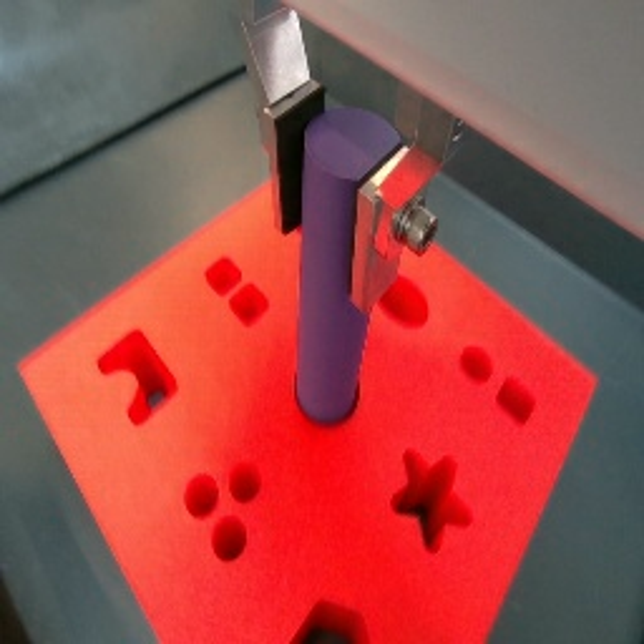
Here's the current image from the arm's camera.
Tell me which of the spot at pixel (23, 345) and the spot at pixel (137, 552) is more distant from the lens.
The spot at pixel (23, 345), it's more distant.

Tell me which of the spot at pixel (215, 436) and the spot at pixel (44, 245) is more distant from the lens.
The spot at pixel (44, 245), it's more distant.

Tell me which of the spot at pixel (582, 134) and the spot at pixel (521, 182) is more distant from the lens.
The spot at pixel (521, 182), it's more distant.

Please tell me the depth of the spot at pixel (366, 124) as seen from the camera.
It's 13.1 centimeters away.

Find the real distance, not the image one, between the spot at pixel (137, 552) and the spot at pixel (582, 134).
It's about 18.6 centimeters.

